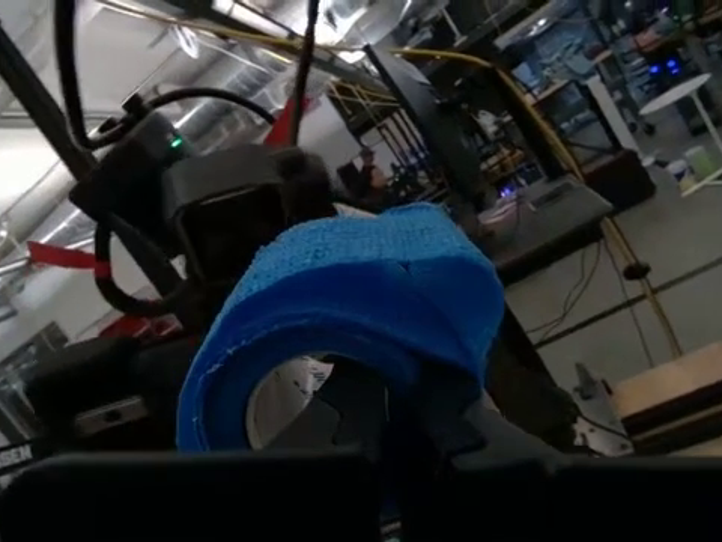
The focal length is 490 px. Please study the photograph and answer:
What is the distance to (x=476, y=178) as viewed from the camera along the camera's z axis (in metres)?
1.120

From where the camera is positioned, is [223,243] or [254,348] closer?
[254,348]

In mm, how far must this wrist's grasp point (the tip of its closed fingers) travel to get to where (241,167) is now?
112

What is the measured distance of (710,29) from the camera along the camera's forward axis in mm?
4040

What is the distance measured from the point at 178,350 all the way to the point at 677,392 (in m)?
0.757

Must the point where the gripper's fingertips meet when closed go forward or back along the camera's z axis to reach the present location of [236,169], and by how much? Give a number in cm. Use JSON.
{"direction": "forward", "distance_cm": 7.9}

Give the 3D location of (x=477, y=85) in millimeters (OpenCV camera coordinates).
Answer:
(278, -445, 1180)

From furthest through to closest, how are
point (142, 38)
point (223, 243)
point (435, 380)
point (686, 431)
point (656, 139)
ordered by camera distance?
point (656, 139), point (142, 38), point (686, 431), point (223, 243), point (435, 380)

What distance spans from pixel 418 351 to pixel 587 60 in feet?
17.291

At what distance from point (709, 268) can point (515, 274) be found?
1915mm

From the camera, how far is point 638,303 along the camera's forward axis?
2468mm

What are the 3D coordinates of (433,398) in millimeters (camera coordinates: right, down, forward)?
(11, 20, 76)

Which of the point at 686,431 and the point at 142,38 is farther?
the point at 142,38

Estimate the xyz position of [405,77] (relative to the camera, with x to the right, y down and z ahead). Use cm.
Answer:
(9.1, -40.4, 102.2)

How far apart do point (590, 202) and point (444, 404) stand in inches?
42.96

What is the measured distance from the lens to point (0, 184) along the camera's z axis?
3781 millimetres

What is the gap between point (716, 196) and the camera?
295.2 cm

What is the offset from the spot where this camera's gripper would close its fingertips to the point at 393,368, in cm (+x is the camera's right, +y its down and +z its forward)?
(0.0, -0.2, -2.3)

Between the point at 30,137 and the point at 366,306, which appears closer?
the point at 366,306

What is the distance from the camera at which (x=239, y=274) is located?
20.3 centimetres

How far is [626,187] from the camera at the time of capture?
137.56 inches

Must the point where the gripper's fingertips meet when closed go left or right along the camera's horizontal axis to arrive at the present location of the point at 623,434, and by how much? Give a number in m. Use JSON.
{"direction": "right", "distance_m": 0.347}

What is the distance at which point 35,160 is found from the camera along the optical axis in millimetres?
3842

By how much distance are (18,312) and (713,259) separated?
18.482 feet

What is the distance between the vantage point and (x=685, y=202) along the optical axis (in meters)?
3.139

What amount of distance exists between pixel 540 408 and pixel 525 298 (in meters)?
2.724

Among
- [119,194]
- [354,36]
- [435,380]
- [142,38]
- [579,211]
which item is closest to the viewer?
[435,380]
